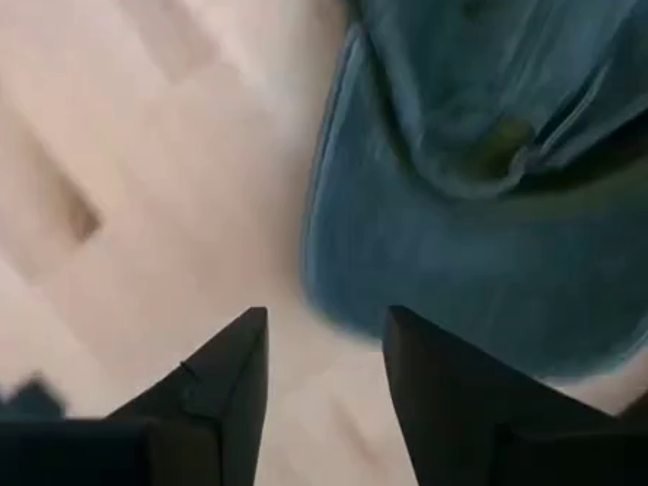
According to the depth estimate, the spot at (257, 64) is 22.3 cm from the camera.
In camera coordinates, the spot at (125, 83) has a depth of 21.1 cm.
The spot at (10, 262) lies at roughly 20.8 cm from the camera.
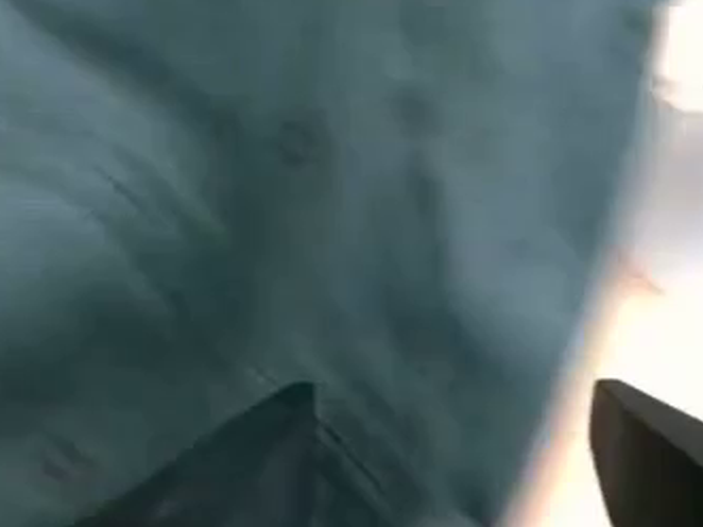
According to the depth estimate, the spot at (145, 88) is 19.7 cm from the camera.
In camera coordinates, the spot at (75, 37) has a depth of 19.3 cm.
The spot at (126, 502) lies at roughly 6.7 cm from the camera.
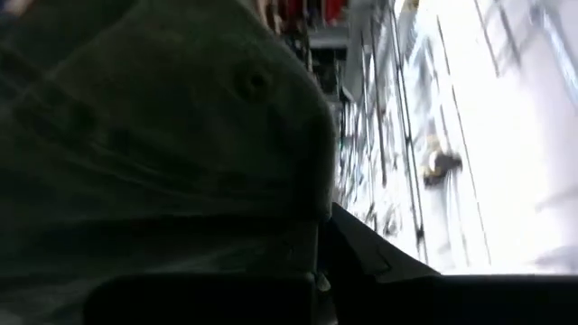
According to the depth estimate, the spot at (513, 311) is 3.6 cm from the camera.
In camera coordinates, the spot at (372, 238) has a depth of 7.5 cm.
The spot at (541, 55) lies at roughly 245.2 cm from the camera.
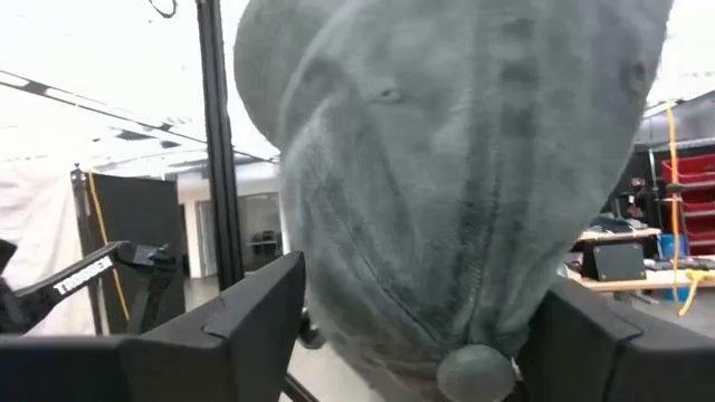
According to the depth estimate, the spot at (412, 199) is 7.5 cm from the camera.
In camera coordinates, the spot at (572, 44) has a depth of 6.5 cm.
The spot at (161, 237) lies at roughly 255.7 cm from the camera.
